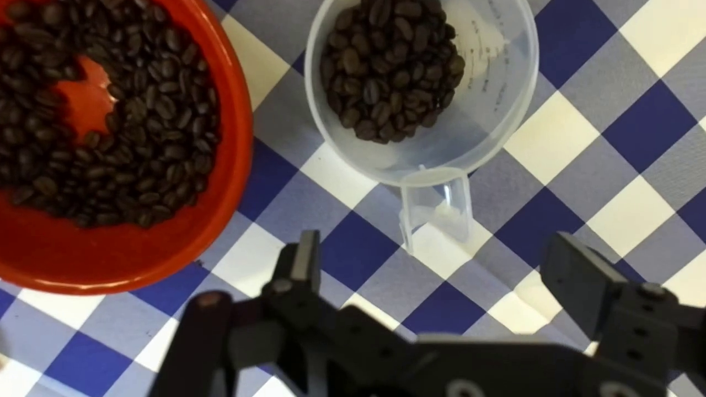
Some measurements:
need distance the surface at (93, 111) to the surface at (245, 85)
103 mm
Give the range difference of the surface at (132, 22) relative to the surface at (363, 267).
-70 mm
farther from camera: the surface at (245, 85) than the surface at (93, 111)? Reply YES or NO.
NO
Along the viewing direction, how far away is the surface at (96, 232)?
218 mm
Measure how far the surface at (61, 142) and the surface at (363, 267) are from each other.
185 mm
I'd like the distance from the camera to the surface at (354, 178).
244 mm
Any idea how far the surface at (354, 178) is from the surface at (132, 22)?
138 mm
